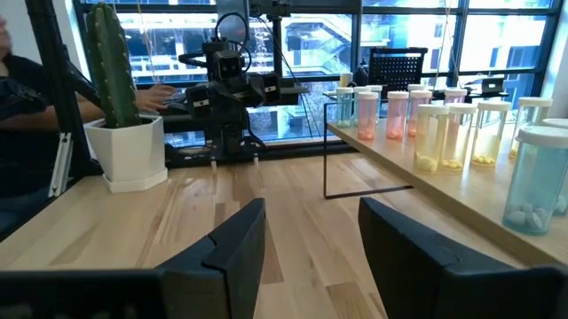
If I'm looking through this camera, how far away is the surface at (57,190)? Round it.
59cm
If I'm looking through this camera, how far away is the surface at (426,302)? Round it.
6cm
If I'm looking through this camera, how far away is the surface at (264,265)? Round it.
37cm
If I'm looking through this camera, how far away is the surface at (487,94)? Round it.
272cm
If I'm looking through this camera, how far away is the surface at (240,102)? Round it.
57cm
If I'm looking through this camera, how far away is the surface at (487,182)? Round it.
25cm
